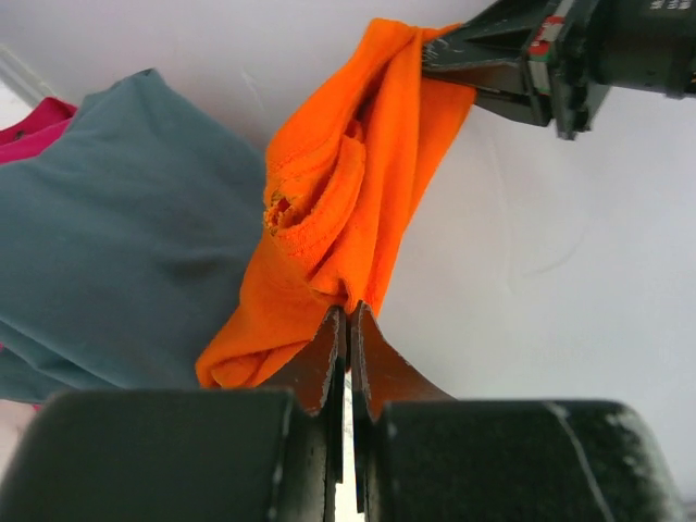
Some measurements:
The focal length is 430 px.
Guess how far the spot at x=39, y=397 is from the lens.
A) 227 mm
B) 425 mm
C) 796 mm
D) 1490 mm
A) 227 mm

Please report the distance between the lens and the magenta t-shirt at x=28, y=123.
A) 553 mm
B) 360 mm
B) 360 mm

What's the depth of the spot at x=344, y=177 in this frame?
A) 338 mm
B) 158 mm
B) 158 mm

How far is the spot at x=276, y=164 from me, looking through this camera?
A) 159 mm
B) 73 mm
A) 159 mm

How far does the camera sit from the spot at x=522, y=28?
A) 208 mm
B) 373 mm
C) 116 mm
A) 208 mm

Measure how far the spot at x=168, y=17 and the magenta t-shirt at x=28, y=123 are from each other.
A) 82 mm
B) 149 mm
B) 149 mm

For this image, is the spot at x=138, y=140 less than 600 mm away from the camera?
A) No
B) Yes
B) Yes

